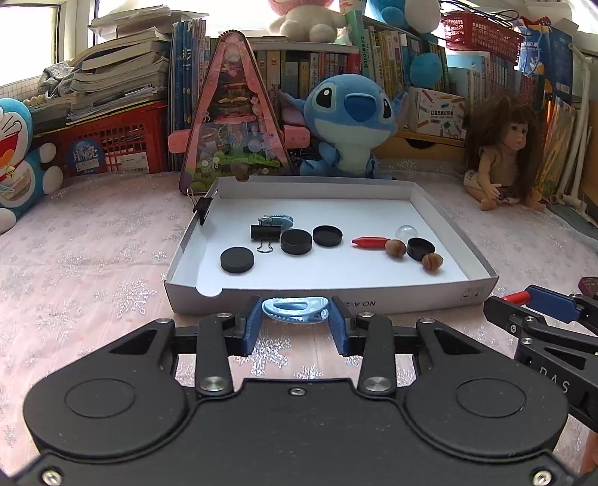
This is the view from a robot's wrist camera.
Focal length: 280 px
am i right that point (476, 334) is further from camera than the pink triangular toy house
No
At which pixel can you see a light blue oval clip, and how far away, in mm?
(295, 308), 142 mm
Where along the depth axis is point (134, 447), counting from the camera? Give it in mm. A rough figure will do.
~34 mm
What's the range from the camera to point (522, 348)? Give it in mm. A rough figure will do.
~98 mm
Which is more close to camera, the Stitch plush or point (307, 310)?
Point (307, 310)
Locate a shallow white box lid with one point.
(448, 295)
